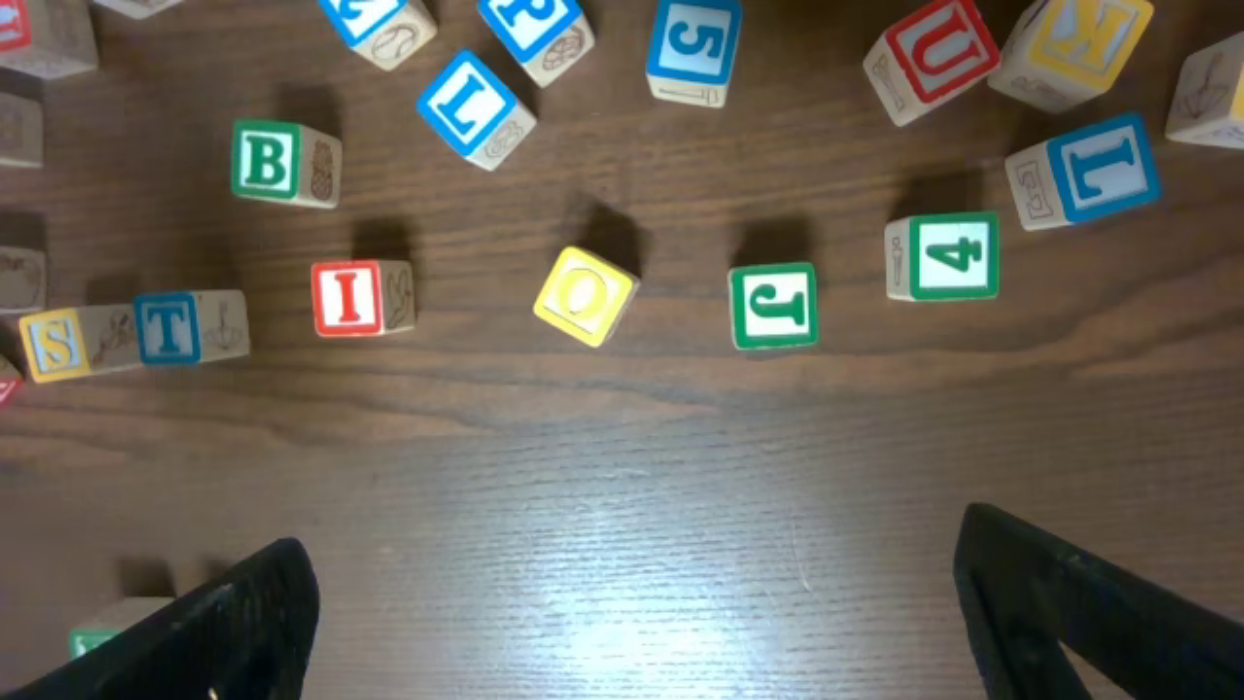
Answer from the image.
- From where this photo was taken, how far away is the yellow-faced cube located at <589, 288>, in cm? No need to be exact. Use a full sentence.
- The depth of the yellow-faced cube located at <589, 288> is 24 centimetres.
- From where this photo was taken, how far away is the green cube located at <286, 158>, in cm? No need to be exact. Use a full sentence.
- The depth of the green cube located at <286, 158> is 25 centimetres.
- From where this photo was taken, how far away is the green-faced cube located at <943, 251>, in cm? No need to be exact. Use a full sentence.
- The depth of the green-faced cube located at <943, 251> is 22 centimetres.
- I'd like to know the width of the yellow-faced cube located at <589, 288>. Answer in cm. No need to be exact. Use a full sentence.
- For the yellow-faced cube located at <589, 288>, the width is 3 centimetres.
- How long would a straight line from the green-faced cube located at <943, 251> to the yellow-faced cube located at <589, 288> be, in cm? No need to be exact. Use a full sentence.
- The real-world distance between the green-faced cube located at <943, 251> and the yellow-faced cube located at <589, 288> is approximately 13 centimetres.
